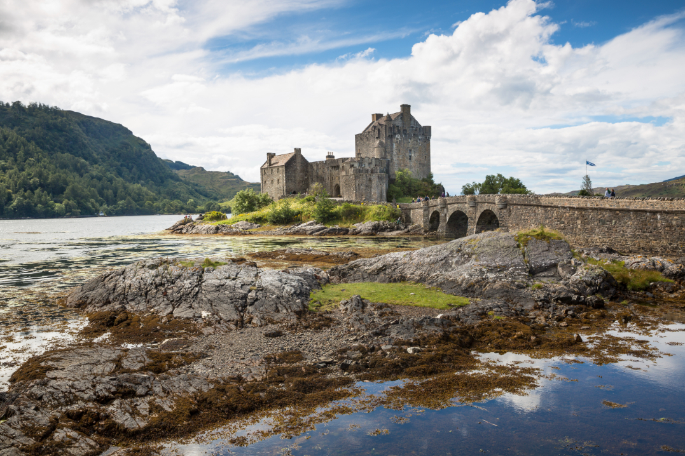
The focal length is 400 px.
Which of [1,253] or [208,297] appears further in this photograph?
[1,253]

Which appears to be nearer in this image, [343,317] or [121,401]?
[121,401]

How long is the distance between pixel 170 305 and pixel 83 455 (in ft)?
31.8

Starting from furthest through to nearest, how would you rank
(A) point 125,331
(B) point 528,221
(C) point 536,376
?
(B) point 528,221
(A) point 125,331
(C) point 536,376

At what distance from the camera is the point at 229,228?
68125mm

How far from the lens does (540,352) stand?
11719mm

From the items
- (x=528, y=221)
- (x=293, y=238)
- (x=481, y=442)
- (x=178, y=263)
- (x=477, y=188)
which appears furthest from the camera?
(x=477, y=188)

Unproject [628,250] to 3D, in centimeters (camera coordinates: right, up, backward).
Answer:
(1883, -149, -2606)

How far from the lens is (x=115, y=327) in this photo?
14.8m

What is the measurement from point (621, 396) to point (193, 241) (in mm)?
50774

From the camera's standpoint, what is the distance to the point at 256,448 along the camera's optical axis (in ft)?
24.1

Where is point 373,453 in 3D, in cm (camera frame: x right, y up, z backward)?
(56, -414, -723)

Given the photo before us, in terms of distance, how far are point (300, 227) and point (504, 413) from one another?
183ft

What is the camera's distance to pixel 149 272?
18578 mm

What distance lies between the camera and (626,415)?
27.4 ft

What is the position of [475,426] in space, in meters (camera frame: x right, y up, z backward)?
(2.70, -4.04, -8.03)

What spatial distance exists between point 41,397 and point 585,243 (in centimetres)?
3170

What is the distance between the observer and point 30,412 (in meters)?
7.68

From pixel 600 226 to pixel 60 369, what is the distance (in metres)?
31.3

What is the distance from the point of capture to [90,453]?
708cm

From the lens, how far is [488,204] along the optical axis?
136ft

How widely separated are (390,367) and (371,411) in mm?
2090

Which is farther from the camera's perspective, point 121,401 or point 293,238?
point 293,238
